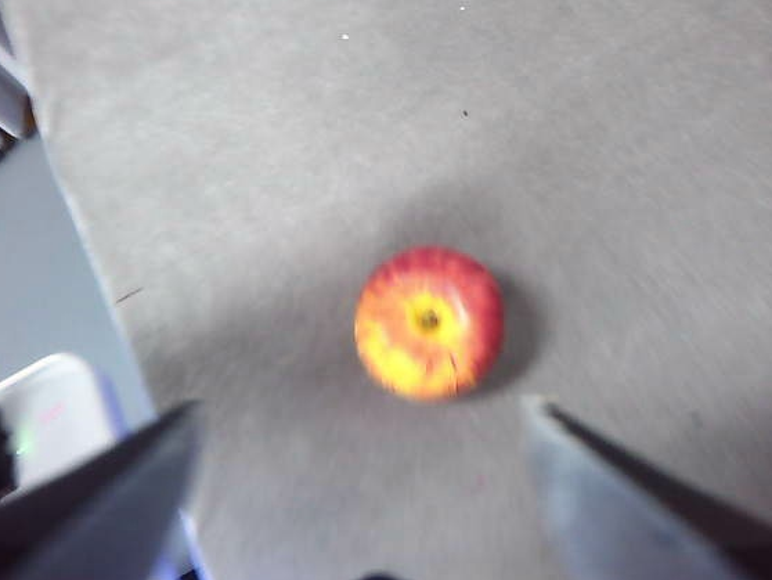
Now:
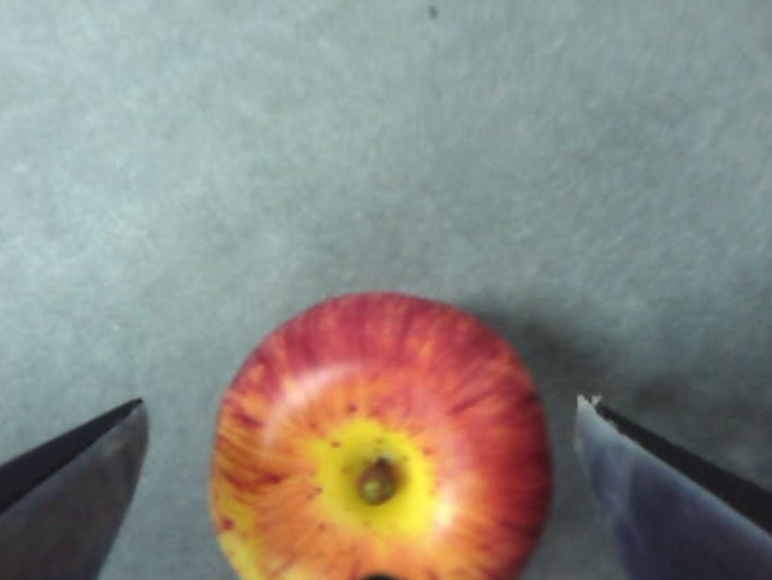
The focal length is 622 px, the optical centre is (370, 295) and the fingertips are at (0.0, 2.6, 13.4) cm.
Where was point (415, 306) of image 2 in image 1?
[450, 251]
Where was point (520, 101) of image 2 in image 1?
[509, 164]
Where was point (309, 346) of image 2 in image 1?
[405, 263]
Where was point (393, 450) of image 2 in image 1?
[437, 307]
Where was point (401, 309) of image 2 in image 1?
[444, 251]
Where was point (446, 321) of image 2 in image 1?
[462, 258]
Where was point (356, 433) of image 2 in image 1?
[422, 300]
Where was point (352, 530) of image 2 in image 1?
[418, 337]
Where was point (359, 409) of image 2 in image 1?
[424, 289]
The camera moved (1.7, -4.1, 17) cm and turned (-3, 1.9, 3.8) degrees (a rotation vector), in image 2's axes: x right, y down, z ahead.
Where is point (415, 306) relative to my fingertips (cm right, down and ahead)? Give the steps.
Match in image 1: (450, 251)
Lens distortion: small
Corrected for the turn = (450, 251) rotated by (3, -1.9, -3.8) degrees = (425, 214)
Disparity in y = 214 − 306 = -92 px
Pixels from centre = 214 − 295 = -81 px
Depth = (focal length × move down − pixels from centre × move ahead) ÷ disparity = (622 × (-4.1) − (-81) × 17) ÷ (-92) = (-2550.2 − (-1377)) ÷ (-92) = -1173.2 ÷ (-92) = 12.8 cm
Right of the camera = (x − centre x) × depth ÷ focal length = (415 − 370) × 12.8 ÷ 622 = 0.9 cm
Down from the camera = (y − centre y) × depth ÷ focal length = (306 − 295) × 12.8 ÷ 622 = 0.2 cm
From the fingertips = (right, down, depth) − fingertips = (0.9, 0.2, 12.8) − (0.0, 2.6, 13.4) = (0.9, -2.4, -0.6) cm
Would closing now pinch that exact spot? no
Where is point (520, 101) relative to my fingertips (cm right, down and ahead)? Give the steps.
Match in image 1: (509, 164)
Lens distortion: small
Corrected for the turn = (509, 164) rotated by (3, -1.9, -3.8) degrees = (479, 122)
Disparity in x = 479 − 520 = -41 px
Pixels from centre = 479 − 370 = 109 px
Depth = (focal length × move right − pixels from centre × move ahead) ÷ disparity = (622 × 1.7 − 109 × 17) ÷ (-41) = (1057.4 − 1853) ÷ (-41) = -795.6 ÷ (-41) = 19.4 cm
Right of the camera = (x − centre x) × depth ÷ focal length = (520 − 370) × 19.4 ÷ 622 = 4.7 cm
Down from the camera = (y − centre y) × depth ÷ focal length = (101 − 295) × 19.4 ÷ 622 = -6.1 cm
From the fingertips = (right, down, depth) − fingertips = (4.7, -6.1, 19.4) − (0.0, 2.6, 13.4) = (4.7, -8.7, 6.0) cm
Would closing now pinch that exact spot? no
